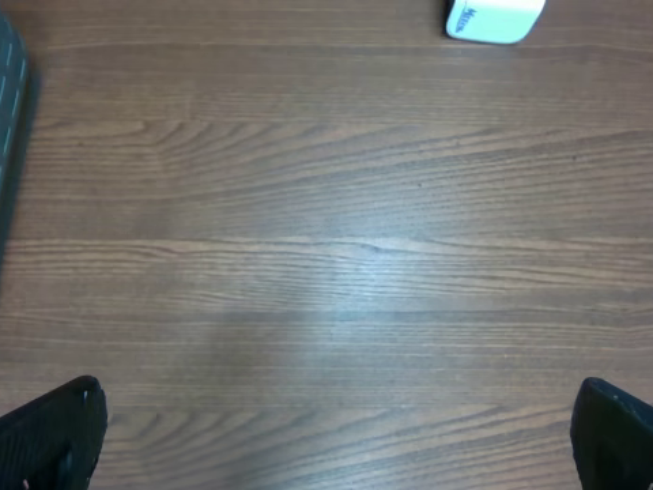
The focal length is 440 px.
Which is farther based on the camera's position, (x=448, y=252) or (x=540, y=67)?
(x=540, y=67)

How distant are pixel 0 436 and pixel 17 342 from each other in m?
0.421

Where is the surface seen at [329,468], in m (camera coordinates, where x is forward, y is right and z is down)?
(0.404, 0.003, 0.206)

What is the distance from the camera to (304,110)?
1.520 ft

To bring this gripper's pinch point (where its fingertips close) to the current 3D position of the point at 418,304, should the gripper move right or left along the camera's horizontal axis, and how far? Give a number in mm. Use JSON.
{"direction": "right", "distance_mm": 90}

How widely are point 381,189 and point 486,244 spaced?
12.0cm

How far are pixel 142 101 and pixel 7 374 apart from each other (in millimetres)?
292

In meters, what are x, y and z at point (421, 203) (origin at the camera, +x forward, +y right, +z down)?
(0.451, 0.097, -0.042)

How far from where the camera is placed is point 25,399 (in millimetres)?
403

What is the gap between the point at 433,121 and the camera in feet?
1.534

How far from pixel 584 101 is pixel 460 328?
0.289 metres

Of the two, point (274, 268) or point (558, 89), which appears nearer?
point (274, 268)

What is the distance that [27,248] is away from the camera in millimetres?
426

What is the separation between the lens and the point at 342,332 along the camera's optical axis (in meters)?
0.426

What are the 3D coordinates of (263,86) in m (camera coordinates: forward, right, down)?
(0.466, -0.066, -0.167)

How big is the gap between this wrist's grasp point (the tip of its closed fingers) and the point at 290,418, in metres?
0.342

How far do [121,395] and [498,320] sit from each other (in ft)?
1.200

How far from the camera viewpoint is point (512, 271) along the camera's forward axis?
0.443 metres

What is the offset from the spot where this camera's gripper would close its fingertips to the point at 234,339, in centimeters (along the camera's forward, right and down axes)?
(32.5, -8.7, 5.6)

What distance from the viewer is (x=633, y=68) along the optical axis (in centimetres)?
49.0

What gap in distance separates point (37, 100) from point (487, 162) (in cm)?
47.0

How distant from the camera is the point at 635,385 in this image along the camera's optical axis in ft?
1.408

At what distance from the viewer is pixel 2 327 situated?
0.412 m

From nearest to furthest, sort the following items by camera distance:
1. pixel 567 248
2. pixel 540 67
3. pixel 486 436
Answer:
pixel 486 436, pixel 567 248, pixel 540 67

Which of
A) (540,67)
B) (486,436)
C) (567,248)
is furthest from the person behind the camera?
(540,67)

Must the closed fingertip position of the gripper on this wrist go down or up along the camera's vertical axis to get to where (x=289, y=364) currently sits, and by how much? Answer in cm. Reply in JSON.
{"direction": "down", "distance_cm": 7.9}
